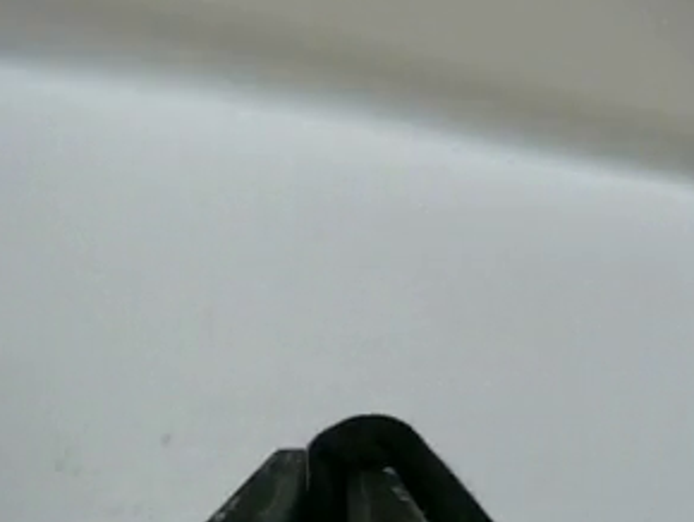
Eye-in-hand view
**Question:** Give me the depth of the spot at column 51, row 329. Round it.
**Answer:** 38 cm, roughly.

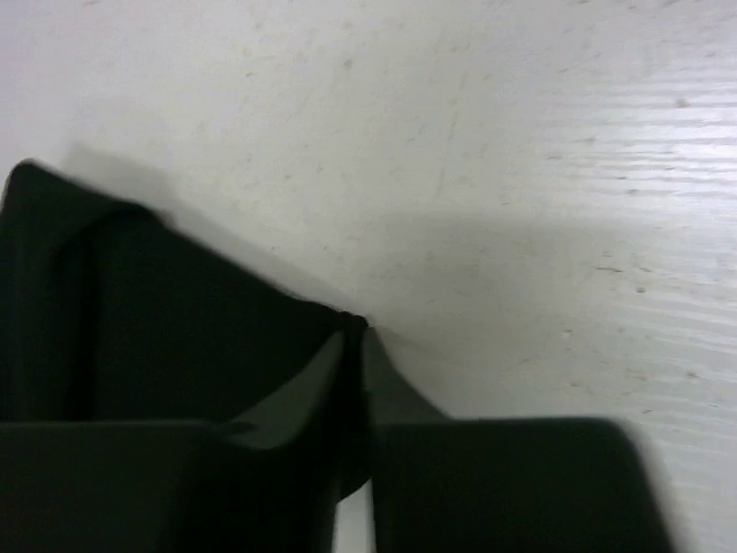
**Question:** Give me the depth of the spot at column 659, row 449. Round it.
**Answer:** 12 cm, roughly.

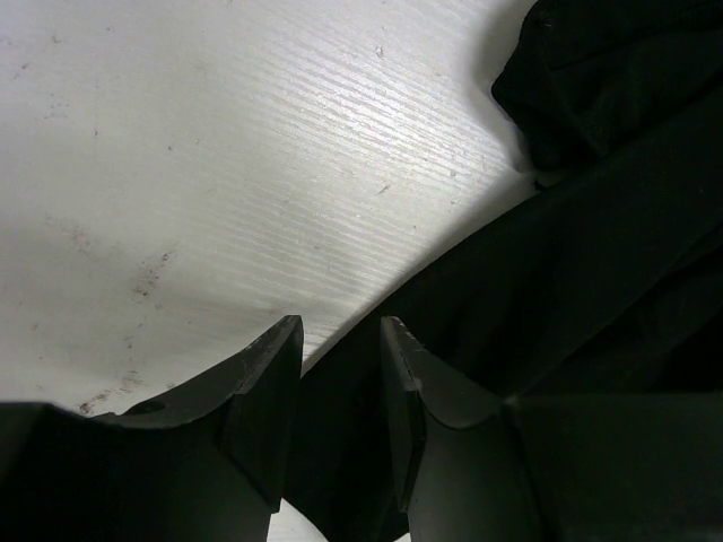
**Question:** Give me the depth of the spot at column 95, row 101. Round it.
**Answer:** 12 cm, roughly.

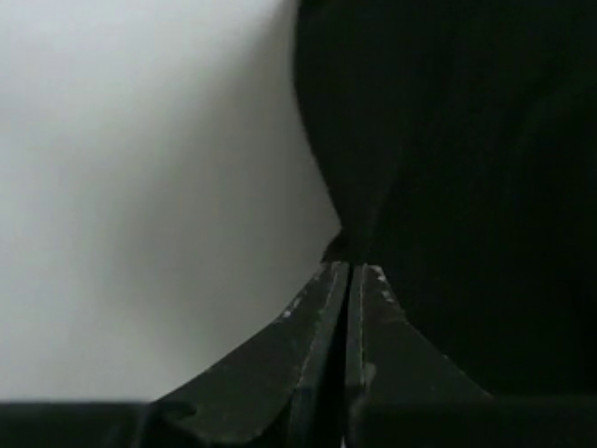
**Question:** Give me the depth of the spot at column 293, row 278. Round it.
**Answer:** 38 cm, roughly.

